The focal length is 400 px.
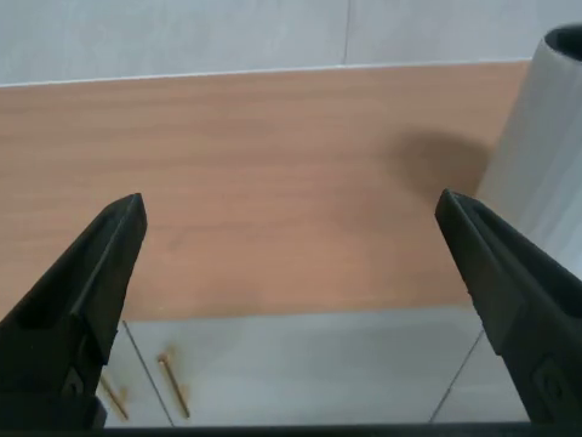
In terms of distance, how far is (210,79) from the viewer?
78.9cm

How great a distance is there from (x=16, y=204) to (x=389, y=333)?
1.602 ft

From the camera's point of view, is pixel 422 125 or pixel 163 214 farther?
pixel 422 125

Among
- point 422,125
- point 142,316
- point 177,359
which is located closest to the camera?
point 142,316

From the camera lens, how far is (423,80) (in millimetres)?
782

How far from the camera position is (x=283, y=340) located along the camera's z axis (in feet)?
1.37

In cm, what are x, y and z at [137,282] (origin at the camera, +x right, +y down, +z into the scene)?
(-15.4, 6.4, 38.4)

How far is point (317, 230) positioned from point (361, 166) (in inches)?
5.81

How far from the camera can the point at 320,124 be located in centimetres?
64.3

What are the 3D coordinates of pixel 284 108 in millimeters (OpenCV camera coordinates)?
(-11, -192, 686)

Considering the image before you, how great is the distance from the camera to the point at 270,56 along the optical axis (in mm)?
809

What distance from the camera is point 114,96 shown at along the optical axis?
2.406ft

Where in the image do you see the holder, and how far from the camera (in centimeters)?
[574, 145], 32.6 centimeters

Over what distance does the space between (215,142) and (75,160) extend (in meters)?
0.21

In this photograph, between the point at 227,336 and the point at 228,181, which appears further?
the point at 228,181

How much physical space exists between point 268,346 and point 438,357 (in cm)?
21.8

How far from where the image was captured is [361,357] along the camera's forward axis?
466 mm

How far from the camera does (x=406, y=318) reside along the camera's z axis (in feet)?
1.35
